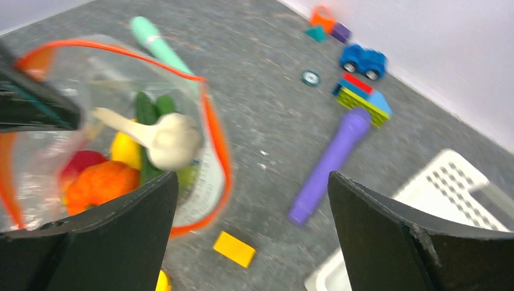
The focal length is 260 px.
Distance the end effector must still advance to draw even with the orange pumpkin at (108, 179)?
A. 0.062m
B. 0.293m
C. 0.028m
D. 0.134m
A
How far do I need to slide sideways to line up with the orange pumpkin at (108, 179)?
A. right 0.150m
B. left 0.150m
B
